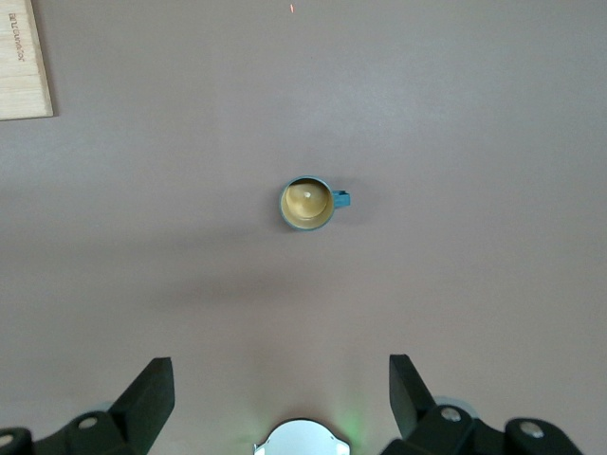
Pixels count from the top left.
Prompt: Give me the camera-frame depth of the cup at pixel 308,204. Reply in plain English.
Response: The cup at pixel 308,204 sits 616 millimetres from the camera.

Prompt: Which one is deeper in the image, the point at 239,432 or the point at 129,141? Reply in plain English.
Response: When the point at 129,141 and the point at 239,432 are compared by camera distance, the farther is the point at 239,432.

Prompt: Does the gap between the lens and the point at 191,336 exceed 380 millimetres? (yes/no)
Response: Yes.

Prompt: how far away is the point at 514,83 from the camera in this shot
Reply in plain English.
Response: From where the picture was taken, the point at 514,83 is about 589 millimetres away.

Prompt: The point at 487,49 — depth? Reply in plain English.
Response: The point at 487,49 is at a depth of 580 millimetres.

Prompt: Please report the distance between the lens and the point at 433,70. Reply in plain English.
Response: From where the picture was taken, the point at 433,70 is about 589 millimetres away.

